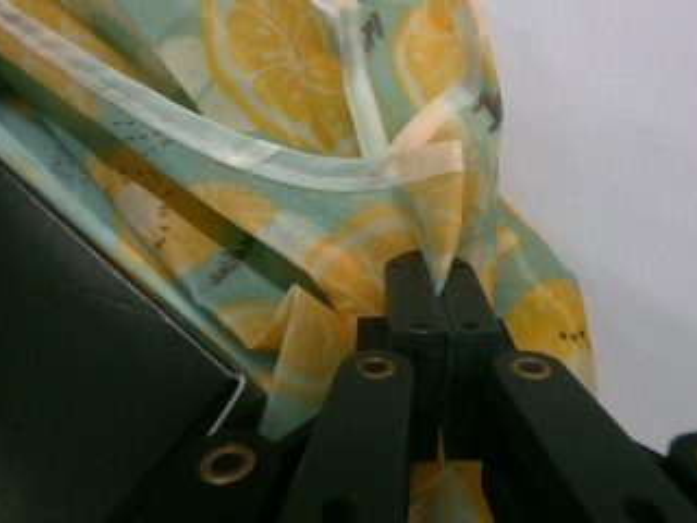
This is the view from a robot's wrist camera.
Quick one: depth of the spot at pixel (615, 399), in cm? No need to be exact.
12 cm
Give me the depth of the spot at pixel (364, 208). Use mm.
115 mm
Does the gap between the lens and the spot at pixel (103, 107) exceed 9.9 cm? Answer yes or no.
Yes
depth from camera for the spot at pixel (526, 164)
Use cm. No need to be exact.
15 cm
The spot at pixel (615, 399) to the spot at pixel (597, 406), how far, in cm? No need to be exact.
7 cm
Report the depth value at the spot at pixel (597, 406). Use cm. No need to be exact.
6 cm
